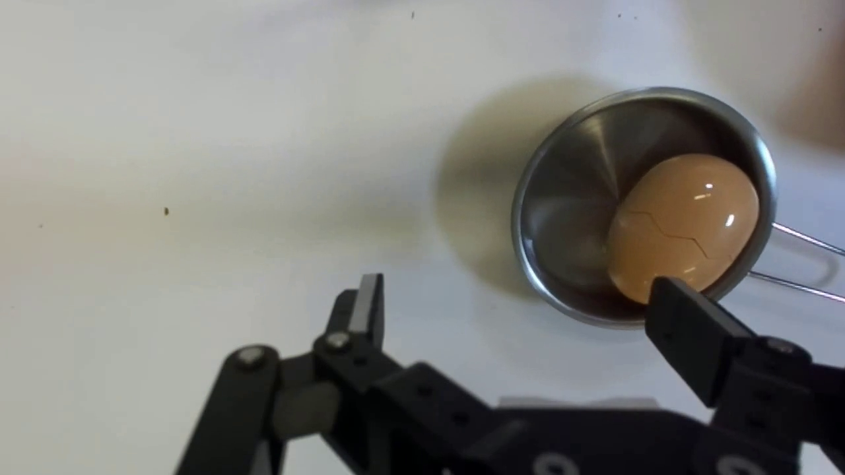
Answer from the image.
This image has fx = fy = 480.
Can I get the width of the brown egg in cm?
6.1 cm.
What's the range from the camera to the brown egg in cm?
17.3 cm.
